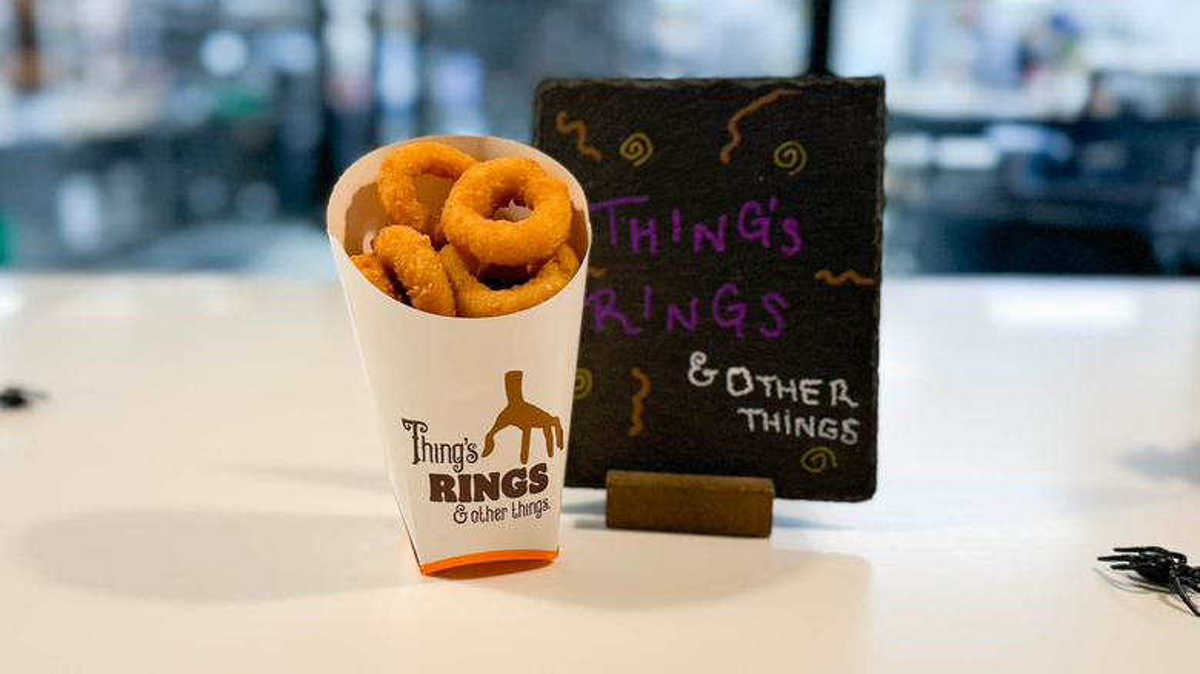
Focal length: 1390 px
> Need the wooden sign stand's length. I need it in cm.
7.3 cm
> Could you tell me whether the paper container with logo at pixel 466,388 would fit into a gap 16 cm wide?
yes
> Can u tell how long the paper container with logo at pixel 466,388 is
I need it in cm.
17.3 cm
> What's the black slate board's width, in cm?
13.4 cm
> Grasp planning: width of the pile of onion rings, in cm?
7.9 cm
